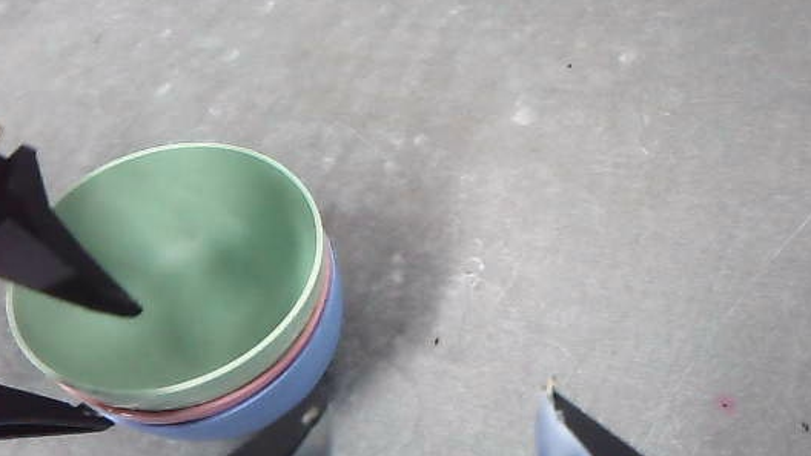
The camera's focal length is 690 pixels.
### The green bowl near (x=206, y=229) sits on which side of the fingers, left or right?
left

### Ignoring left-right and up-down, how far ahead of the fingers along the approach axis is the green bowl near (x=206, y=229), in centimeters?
about 27.6cm

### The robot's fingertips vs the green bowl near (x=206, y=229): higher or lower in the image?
lower

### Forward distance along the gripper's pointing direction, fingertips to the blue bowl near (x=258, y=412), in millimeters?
about 180mm

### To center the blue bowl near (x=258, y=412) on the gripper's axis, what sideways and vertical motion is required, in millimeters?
left 87mm and down 116mm

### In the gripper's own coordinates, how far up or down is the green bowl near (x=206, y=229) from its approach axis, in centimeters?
down 5.2cm

